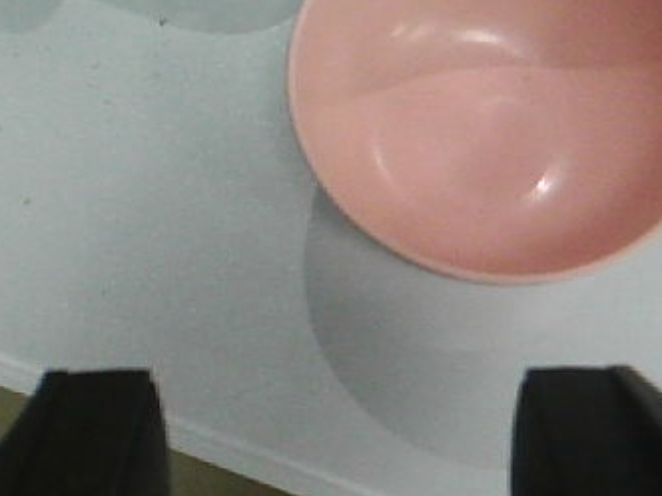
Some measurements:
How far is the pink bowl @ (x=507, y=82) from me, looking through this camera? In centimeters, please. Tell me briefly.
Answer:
The range from the camera to the pink bowl @ (x=507, y=82) is 35.7 cm.
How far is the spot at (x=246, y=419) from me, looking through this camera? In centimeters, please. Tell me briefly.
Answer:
The range from the camera to the spot at (x=246, y=419) is 33.5 cm.
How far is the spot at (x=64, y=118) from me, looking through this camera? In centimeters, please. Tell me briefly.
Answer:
The range from the camera to the spot at (x=64, y=118) is 36.2 cm.
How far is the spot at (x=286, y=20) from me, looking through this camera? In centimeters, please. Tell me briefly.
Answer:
The range from the camera to the spot at (x=286, y=20) is 37.7 cm.
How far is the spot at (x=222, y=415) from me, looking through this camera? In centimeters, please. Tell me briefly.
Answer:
The range from the camera to the spot at (x=222, y=415) is 33.6 cm.
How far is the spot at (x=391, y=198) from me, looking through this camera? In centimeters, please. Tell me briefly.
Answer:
The range from the camera to the spot at (x=391, y=198) is 34.5 cm.
